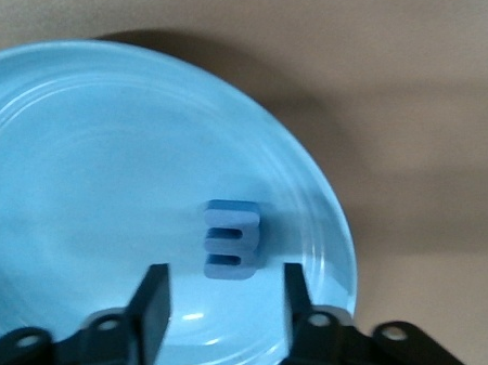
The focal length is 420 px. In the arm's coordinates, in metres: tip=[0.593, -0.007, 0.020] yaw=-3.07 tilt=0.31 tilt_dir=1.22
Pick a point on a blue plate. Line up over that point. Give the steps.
Blue plate: at (65, 177)
Spot straight below the gripper: (234, 253)
Error right in the picture ≈ -0.076 m
Error up in the picture ≈ 0.032 m
Picture right, in the arm's axes = (cos(yaw), sin(yaw)) = (cos(-3.07), sin(-3.07)) = (-0.997, -0.072)
Picture up, in the arm's axes = (-sin(yaw), cos(yaw)) = (0.072, -0.997)
Move = error right × picture right + error up × picture up = -0.076 × (-0.997, -0.072) + 0.032 × (0.072, -0.997) = (0.078, -0.026) m
Target = tip + move = (0.593, -0.007) + (0.078, -0.026) = (0.671, -0.033) m
Length of the move = √(0.078² + (-0.026)²) = 0.082 m
Lined up to begin with (within 0.02 m)? 0.082 ≥ 0.02, so no
